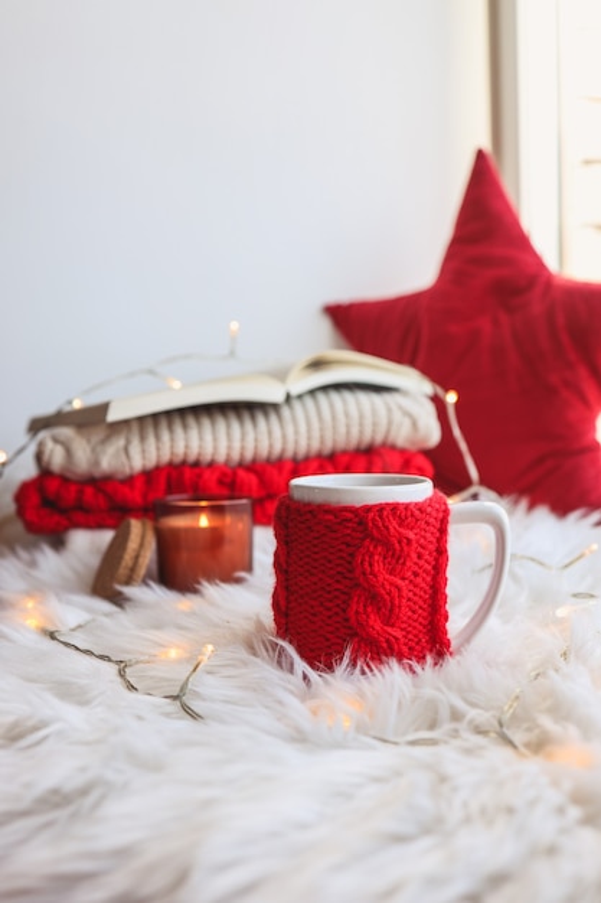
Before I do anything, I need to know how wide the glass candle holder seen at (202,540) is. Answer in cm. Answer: 6.9 cm
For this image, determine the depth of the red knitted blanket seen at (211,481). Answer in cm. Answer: 110.2 cm
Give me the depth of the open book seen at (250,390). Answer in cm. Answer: 109.5 cm
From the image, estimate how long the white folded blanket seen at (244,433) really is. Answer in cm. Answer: 32.0 cm
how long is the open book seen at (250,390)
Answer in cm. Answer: 31.4 cm
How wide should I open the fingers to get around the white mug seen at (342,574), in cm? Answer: 13.6 cm
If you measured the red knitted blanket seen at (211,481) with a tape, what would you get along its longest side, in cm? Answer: 32.2 cm
